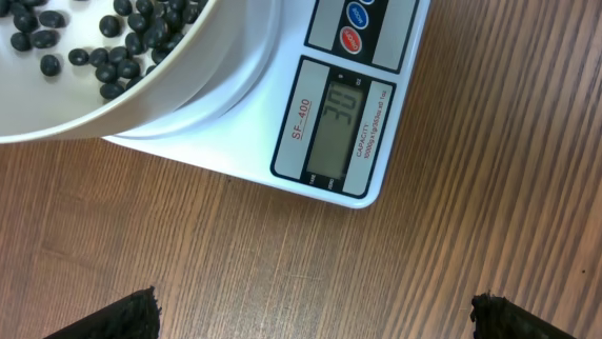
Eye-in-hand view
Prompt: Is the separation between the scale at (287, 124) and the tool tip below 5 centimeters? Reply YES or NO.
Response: NO.

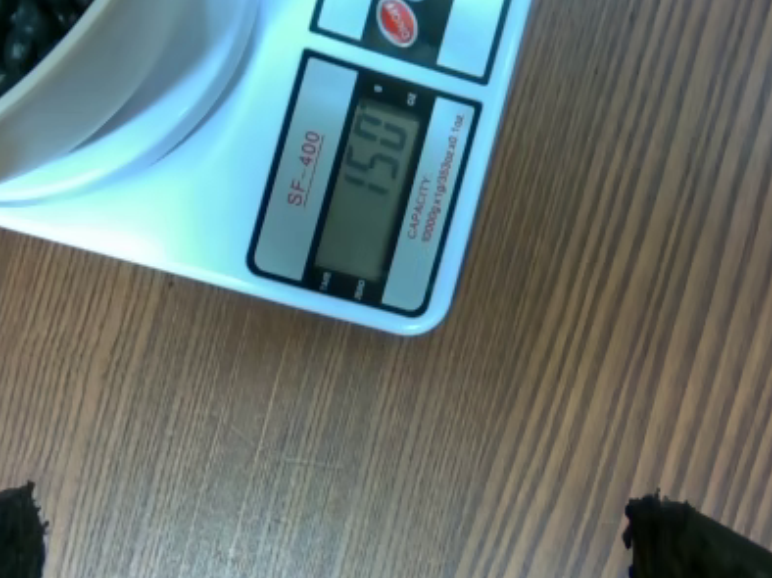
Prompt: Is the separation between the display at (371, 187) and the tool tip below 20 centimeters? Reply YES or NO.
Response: YES.

